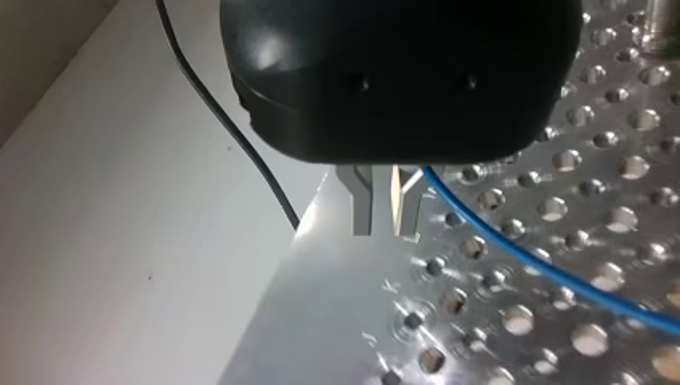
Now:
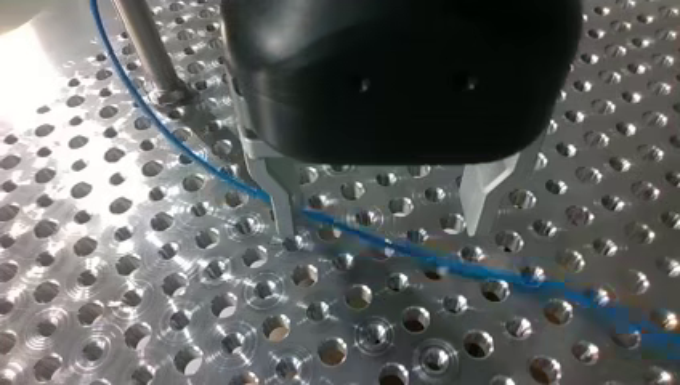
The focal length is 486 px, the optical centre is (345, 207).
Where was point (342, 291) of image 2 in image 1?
out of view
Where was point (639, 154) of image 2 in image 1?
out of view
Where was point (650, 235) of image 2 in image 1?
out of view
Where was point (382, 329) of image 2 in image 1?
out of view
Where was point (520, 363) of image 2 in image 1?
out of view
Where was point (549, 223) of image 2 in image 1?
out of view
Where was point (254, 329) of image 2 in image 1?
out of view
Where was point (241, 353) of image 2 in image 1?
out of view
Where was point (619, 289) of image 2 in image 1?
out of view
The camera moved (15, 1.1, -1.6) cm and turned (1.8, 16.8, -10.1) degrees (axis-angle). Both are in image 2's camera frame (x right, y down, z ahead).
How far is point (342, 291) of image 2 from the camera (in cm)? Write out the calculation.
In image 1: out of view, so can't triangulate
Estimated depth ≈ 16.5 cm
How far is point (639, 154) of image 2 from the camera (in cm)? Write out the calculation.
In image 1: out of view, so can't triangulate
Estimated depth ≈ 19.0 cm
